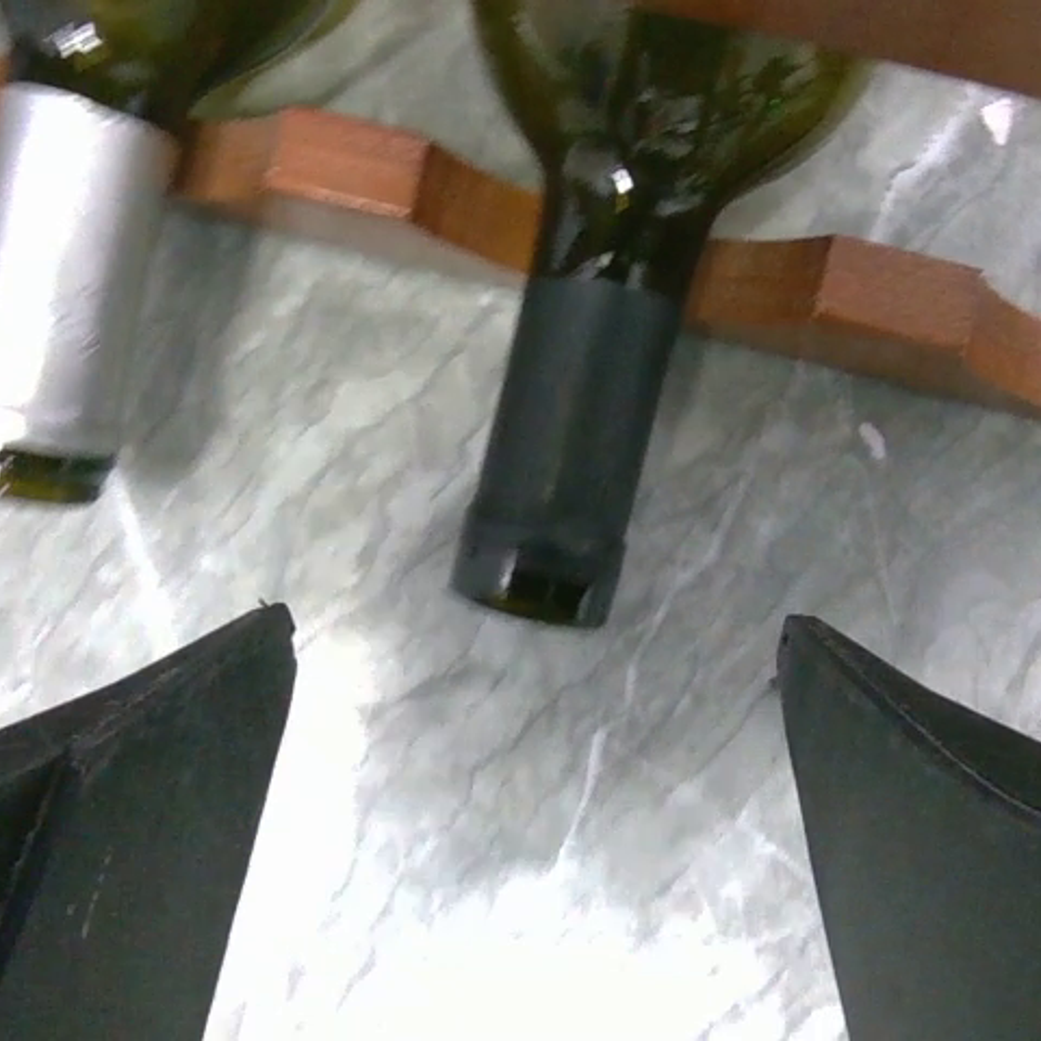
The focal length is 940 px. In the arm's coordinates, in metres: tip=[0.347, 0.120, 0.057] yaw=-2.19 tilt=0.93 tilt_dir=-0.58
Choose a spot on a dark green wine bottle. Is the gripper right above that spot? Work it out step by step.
Dark green wine bottle: pixel (669, 107)
Where the gripper would land: (538, 629)
Error right in the image: about 0.022 m
Error up in the image: about 0.082 m
Image right, in the arm's axes = (cos(yaw), sin(yaw)) = (cos(-2.19), sin(-2.19)) = (-0.580, -0.814)
Image up, in the arm's axes = (-sin(yaw), cos(yaw)) = (0.814, -0.580)
Move = error right * image right + error up * image up = 0.022 * (-0.580, -0.814) + 0.082 * (0.814, -0.580) = (0.054, -0.065) m
New position = tip + move = (0.347, 0.120) + (0.054, -0.065) = (0.401, 0.055) m
Distance to move = sqrt(0.054^2 + (-0.065)^2) = 0.085 m
Lined up (within 0.02 m)? 0.085 >= 0.02, so no
